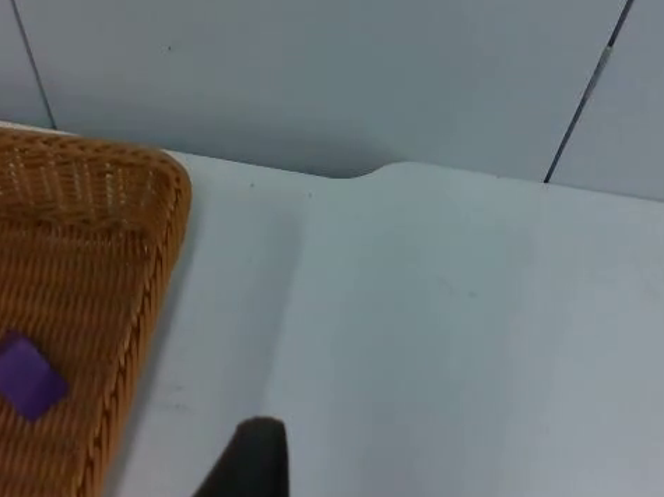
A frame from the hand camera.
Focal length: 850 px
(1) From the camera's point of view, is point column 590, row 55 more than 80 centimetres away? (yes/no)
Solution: no
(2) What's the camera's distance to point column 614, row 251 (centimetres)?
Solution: About 63.8 centimetres.
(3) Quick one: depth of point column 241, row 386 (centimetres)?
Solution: I'd say 55.8 centimetres.
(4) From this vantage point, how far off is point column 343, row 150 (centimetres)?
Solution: Roughly 67.8 centimetres from the viewpoint.
